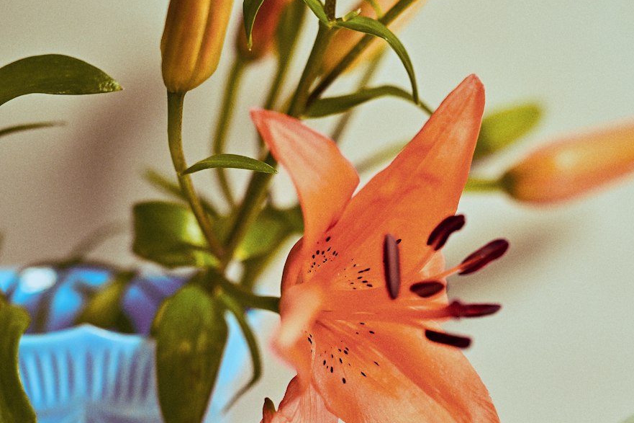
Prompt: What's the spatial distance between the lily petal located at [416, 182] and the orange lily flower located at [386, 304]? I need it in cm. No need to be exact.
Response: About 4 centimeters.

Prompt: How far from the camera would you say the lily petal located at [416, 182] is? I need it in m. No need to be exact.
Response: The depth is 0.49 meters.

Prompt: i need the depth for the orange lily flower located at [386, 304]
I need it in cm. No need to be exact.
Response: I'd say 50 centimeters.

